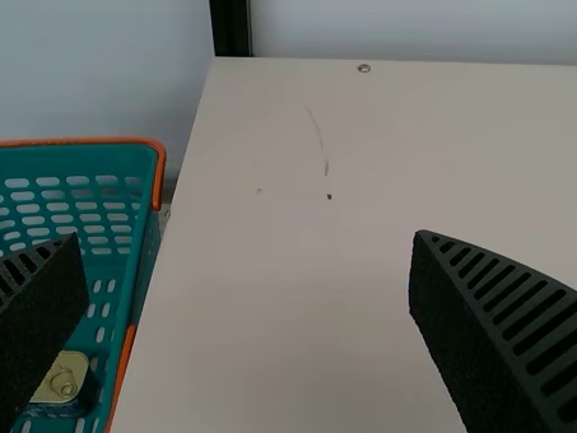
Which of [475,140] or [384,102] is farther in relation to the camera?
[384,102]

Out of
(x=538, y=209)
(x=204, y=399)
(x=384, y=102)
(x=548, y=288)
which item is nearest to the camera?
(x=548, y=288)

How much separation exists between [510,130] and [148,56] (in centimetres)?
42.3

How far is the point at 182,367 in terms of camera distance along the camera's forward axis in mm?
303

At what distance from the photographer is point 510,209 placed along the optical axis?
1.314ft

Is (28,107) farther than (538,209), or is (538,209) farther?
(28,107)

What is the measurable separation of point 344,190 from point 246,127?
120 mm

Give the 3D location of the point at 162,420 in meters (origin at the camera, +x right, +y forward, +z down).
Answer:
(-0.073, 0.279, 0.118)

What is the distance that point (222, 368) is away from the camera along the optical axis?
0.302 metres

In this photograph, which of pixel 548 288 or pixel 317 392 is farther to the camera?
pixel 317 392

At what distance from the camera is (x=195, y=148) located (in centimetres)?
45.1

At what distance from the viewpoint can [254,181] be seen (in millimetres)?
419

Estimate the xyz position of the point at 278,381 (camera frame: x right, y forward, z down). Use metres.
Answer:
(-0.006, 0.297, 0.100)

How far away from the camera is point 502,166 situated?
436 mm

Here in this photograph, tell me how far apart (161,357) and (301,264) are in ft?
0.382

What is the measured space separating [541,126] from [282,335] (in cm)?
33.2

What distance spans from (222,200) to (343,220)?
0.099m

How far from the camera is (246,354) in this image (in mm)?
309

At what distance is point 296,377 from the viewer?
29.9cm

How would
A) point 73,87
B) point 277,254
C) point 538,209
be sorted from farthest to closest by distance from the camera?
1. point 73,87
2. point 538,209
3. point 277,254

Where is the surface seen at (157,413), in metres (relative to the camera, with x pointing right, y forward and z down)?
(-0.077, 0.282, 0.115)

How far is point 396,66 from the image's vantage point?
1.801ft

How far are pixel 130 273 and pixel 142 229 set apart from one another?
1.92 inches
